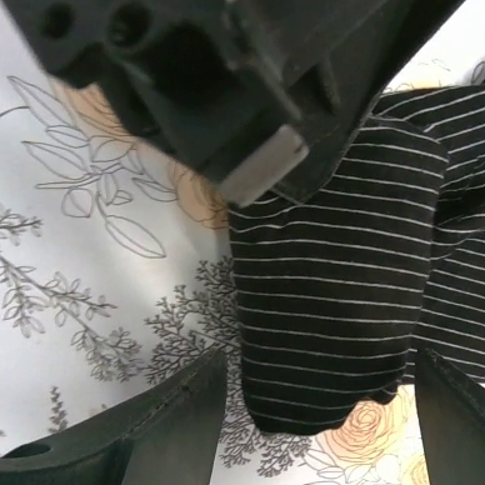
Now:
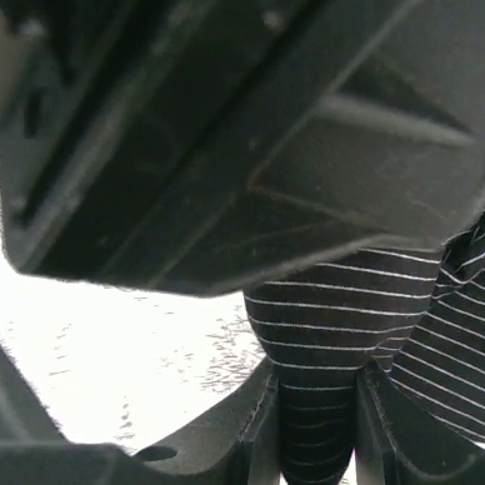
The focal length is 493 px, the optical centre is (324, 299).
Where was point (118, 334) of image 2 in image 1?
[41, 338]
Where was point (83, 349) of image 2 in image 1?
out of view
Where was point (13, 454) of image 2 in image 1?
on the gripper
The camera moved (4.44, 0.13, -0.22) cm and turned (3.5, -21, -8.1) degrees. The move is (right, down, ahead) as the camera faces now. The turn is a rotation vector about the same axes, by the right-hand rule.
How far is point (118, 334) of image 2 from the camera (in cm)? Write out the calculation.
Same point in image 1: (41, 338)
Lens distortion: small
Without the rotation = (41, 338) rotated by (-3.5, 21, 8.1) degrees = (242, 338)
Shift in x = 242 - 118 = 124 px
Pixels from centre = 242 - 324 = -82 px
Depth = (focal length · move right - pixels from centre · move ahead) / shift = (493 · 4.44 - (-82) · (-0.22)) / 124 = (2188.92 - 18.04) / 124 = 2170.88 / 124 = 17.5 cm
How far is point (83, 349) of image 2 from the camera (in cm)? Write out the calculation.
Same point in image 1: out of view, so can't triangulate
Depth ≈ 17.9 cm
